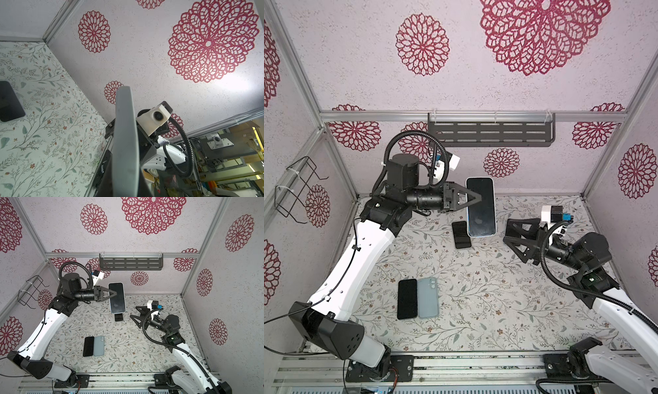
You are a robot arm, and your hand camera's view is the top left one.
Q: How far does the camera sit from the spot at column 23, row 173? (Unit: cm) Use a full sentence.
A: From the lens, the spot at column 23, row 173 is about 33.0 cm away.
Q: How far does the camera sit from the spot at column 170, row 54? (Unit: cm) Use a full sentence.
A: From the lens, the spot at column 170, row 54 is about 63.9 cm away.
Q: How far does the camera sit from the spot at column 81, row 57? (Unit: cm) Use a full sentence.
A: From the lens, the spot at column 81, row 57 is about 71.7 cm away.
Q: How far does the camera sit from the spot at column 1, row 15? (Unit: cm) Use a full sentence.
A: From the lens, the spot at column 1, row 15 is about 41.0 cm away.
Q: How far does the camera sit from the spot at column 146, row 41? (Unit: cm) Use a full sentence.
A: From the lens, the spot at column 146, row 41 is about 62.8 cm away.
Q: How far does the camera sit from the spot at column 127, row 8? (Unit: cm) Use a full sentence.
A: From the lens, the spot at column 127, row 8 is about 58.1 cm away.
